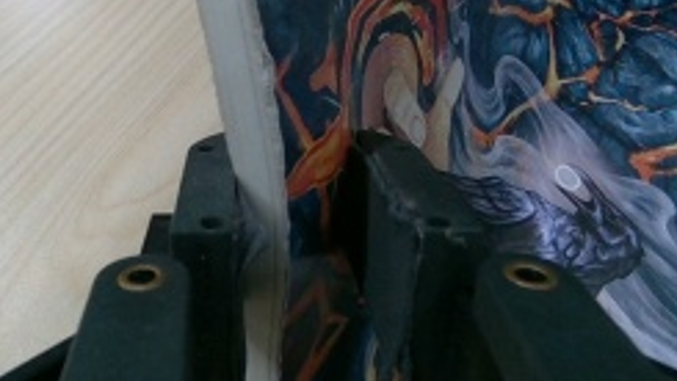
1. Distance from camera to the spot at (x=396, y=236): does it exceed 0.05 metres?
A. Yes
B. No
A.
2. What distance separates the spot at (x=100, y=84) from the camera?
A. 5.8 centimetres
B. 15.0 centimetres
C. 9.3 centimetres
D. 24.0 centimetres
D.
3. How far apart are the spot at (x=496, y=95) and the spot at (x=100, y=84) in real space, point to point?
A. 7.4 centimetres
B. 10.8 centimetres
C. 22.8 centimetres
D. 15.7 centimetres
D.
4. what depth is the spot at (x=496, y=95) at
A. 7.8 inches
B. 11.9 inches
A.
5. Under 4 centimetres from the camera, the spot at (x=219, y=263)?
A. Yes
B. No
B.
